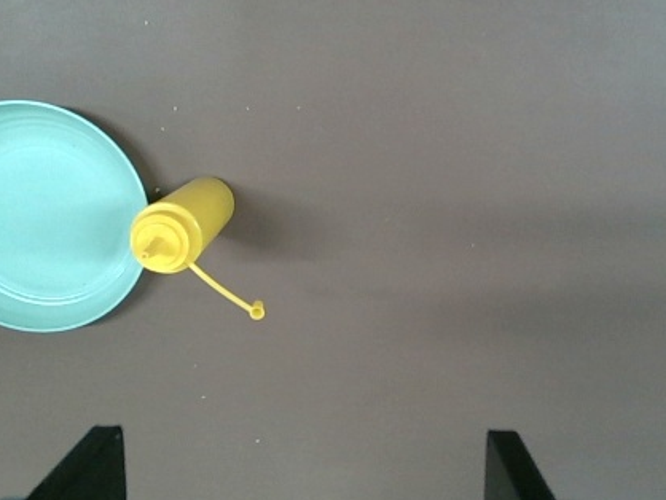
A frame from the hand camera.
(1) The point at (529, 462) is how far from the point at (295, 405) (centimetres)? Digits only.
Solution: 47.6
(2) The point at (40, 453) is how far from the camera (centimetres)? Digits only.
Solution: 60.5
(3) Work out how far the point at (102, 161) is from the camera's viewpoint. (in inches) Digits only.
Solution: 20.5
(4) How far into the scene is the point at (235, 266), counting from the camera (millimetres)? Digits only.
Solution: 554
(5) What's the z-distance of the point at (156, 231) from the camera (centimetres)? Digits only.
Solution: 38.9
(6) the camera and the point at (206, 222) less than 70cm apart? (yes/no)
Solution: Yes
